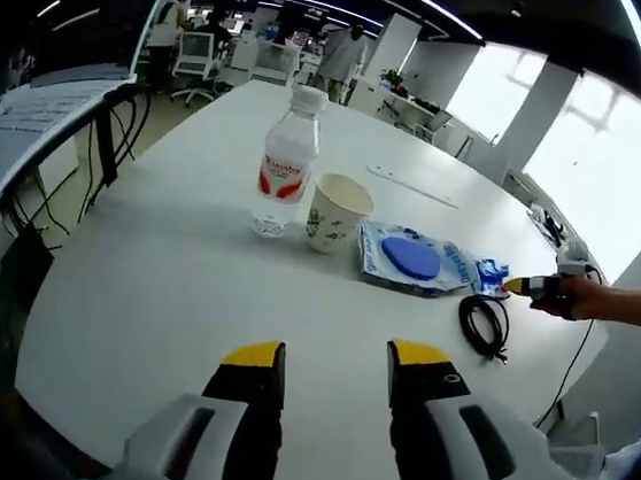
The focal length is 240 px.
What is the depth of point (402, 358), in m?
0.084
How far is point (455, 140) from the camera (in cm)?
342.6
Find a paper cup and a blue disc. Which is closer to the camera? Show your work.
Paper cup: at (333, 215), depth ≈ 25.9 cm
Blue disc: at (415, 258), depth ≈ 35.3 cm
Compare the depths: 25.9 < 35.3
Closer: paper cup
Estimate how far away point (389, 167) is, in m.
0.615
